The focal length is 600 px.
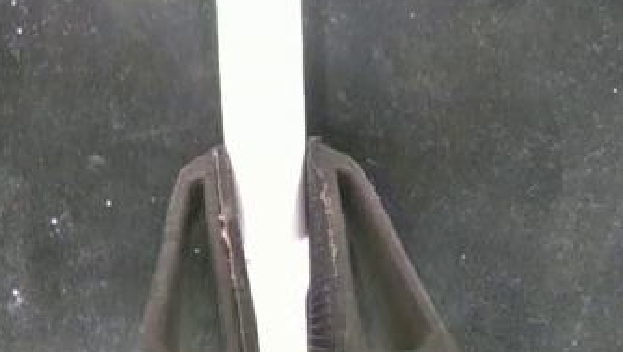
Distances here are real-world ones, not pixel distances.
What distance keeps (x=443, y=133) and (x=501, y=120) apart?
0.01m

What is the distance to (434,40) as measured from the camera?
0.435 ft

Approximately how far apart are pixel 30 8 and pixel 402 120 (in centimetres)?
8.2

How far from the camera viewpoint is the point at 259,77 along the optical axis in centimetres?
12.4

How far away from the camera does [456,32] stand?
133 mm

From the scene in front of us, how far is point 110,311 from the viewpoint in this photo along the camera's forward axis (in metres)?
0.13

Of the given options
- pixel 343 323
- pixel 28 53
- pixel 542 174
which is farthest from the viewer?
pixel 542 174

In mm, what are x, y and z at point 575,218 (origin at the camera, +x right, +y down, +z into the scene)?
(58, 10, 144)

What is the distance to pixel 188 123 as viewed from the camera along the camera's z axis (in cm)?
12.7

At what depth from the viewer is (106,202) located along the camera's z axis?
0.416 ft

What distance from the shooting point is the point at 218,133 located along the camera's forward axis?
12.8 centimetres

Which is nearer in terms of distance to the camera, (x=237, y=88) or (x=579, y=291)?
(x=237, y=88)

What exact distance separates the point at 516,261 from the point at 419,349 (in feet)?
0.20

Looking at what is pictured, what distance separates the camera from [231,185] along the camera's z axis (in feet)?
0.37

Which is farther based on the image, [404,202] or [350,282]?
[404,202]

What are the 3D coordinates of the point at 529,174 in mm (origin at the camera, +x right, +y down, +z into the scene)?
(47, 0, 141)

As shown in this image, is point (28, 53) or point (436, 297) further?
point (436, 297)

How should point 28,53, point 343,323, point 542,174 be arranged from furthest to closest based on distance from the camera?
point 542,174
point 28,53
point 343,323

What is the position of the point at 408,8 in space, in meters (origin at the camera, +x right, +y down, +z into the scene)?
(0.019, -0.035, 0.131)

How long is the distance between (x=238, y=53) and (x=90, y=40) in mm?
32

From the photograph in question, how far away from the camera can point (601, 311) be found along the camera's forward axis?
148 mm

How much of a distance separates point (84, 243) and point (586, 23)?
11.7cm

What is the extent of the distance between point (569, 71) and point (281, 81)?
0.204 feet
